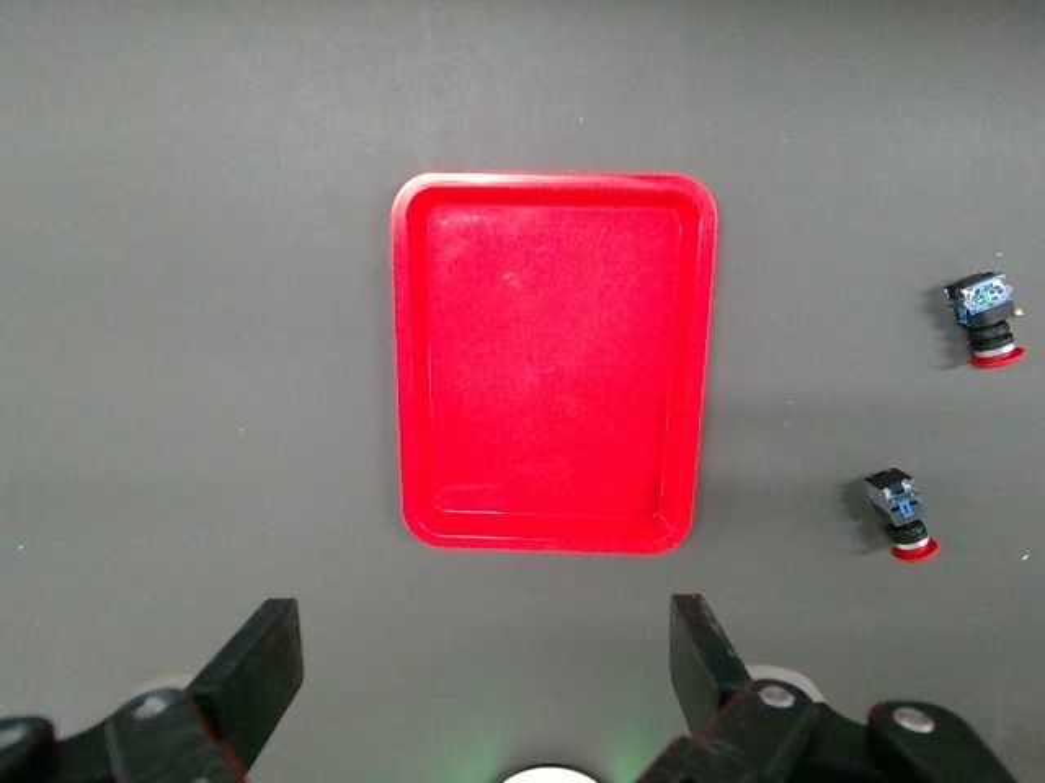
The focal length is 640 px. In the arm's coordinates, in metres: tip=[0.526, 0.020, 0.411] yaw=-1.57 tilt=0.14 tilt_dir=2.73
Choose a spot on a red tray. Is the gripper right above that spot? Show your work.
Red tray: at (554, 361)
Going straight down, the gripper lands at: (542, 366)
Gap right in the image ≈ 0.010 m
Gap up in the image ≈ 0.005 m
Image right, in the arm's axes = (cos(yaw), sin(yaw)) = (cos(-1.57), sin(-1.57)) = (0.001, -1.000)
Image up, in the arm's axes = (-sin(yaw), cos(yaw)) = (1.000, 0.001)
Move = gap right * image right + gap up * image up = 0.010 * (0.001, -1.000) + 0.005 * (1.000, 0.001) = (0.005, -0.010) m
Target = tip + move = (0.526, 0.020) + (0.005, -0.010) = (0.531, 0.010) m
Distance to move = sqrt(0.005^2 + (-0.010)^2) = 0.011 m
Lined up (within 0.02 m)? 0.011 < 0.02, so yes
